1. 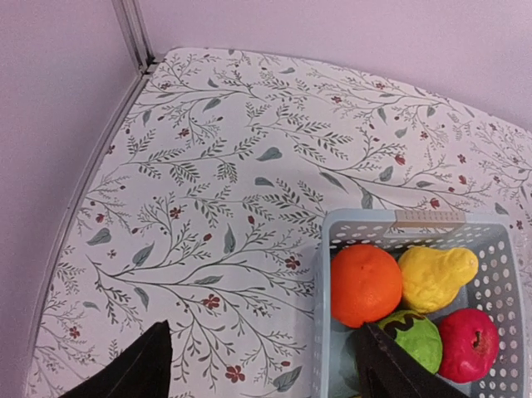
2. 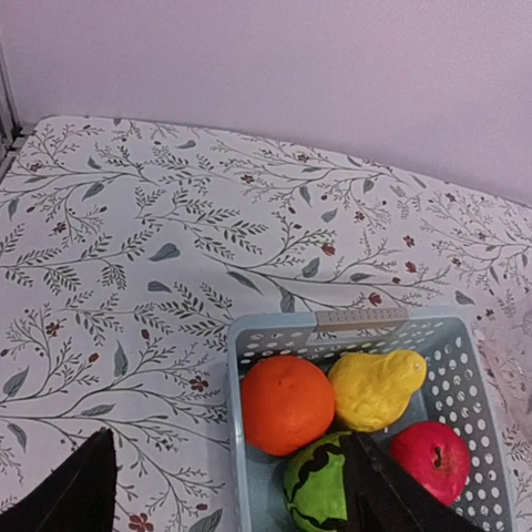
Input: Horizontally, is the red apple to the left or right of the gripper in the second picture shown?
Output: Right
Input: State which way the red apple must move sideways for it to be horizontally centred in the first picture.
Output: Left
